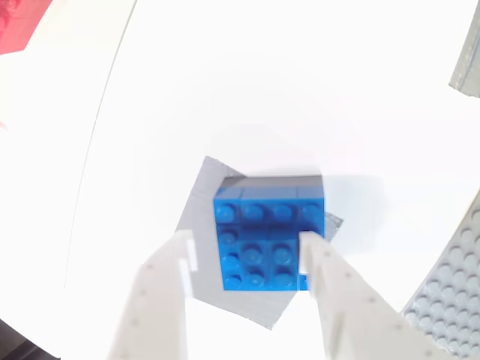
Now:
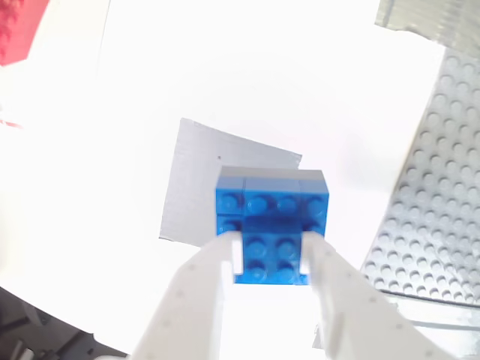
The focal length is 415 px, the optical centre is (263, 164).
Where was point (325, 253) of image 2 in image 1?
on the gripper
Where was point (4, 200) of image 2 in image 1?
out of view
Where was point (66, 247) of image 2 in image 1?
[44, 269]
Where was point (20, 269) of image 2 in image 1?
out of view
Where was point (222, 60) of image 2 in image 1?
[271, 94]
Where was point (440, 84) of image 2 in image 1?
out of view
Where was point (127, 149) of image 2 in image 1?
[131, 179]
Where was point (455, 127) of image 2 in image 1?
out of view
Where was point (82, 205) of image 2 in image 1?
[67, 230]
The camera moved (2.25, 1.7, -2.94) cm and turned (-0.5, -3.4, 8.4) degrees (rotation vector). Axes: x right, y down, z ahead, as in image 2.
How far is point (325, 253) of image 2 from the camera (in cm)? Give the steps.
Same point in image 1: it moves with the camera, so can't triangulate
Estimated depth ≈ 10.2 cm
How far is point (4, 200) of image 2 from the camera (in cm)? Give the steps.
Same point in image 1: out of view, so can't triangulate
Estimated depth ≈ 19.7 cm
